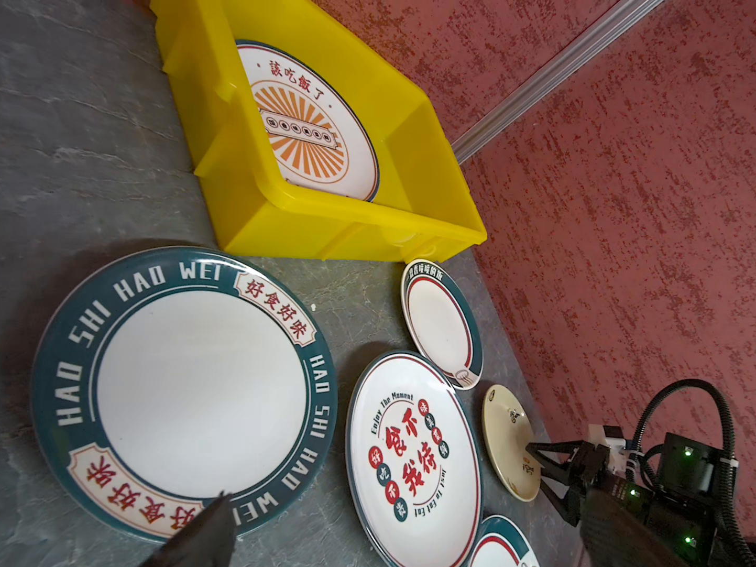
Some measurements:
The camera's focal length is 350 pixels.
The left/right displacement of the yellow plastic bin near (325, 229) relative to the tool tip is 73 mm to the left.
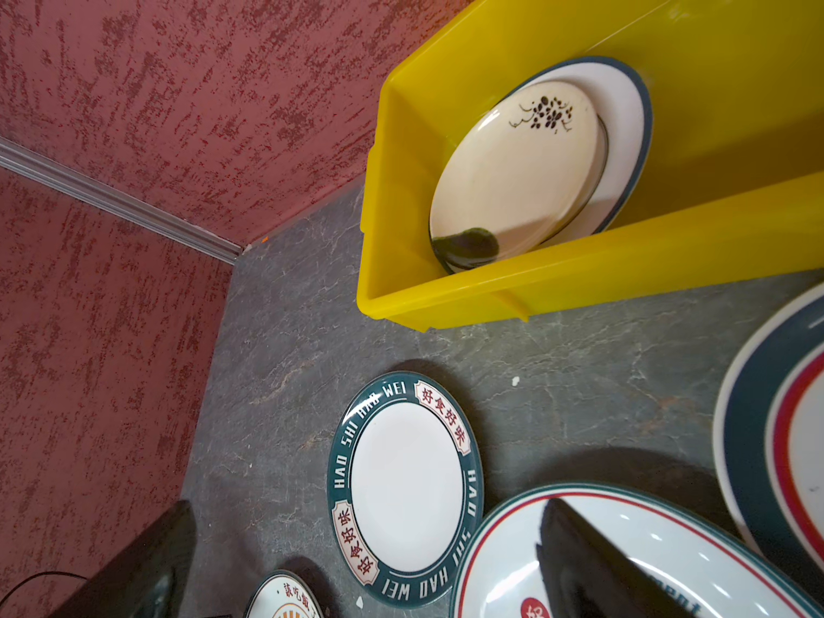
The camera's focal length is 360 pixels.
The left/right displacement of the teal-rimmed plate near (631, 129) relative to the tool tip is 172 mm to the right.
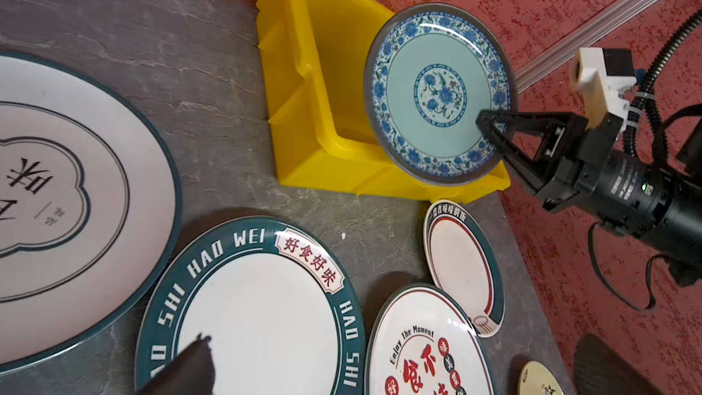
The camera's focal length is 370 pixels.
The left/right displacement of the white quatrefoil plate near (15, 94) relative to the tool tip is 249 mm to the left.
